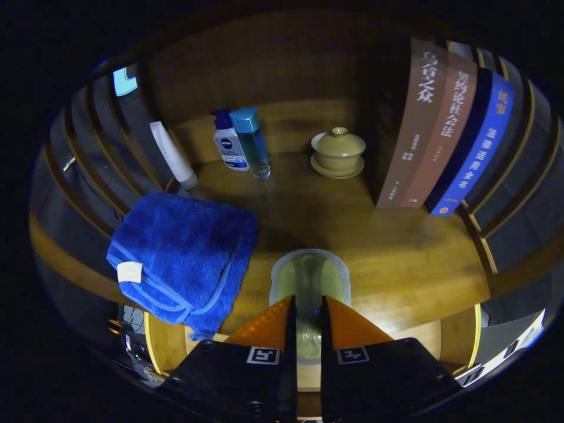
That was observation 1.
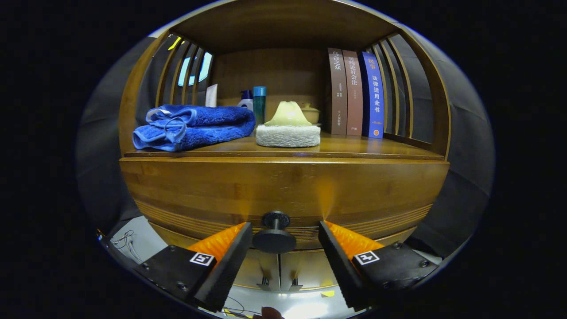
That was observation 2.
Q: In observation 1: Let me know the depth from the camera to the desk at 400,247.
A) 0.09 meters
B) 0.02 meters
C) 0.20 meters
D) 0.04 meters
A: C
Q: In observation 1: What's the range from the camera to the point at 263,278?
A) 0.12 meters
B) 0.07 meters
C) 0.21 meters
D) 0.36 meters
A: C
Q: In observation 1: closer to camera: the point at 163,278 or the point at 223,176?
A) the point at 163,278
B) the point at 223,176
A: A
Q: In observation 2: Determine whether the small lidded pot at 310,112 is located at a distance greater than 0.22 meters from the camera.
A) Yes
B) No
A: A
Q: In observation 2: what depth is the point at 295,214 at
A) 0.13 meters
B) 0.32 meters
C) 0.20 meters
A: A
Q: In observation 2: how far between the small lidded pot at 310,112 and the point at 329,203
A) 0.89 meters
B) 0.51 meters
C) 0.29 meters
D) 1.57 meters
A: C
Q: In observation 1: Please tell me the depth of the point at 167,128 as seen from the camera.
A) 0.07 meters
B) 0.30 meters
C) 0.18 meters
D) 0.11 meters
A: B
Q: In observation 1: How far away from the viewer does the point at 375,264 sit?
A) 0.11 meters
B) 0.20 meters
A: B
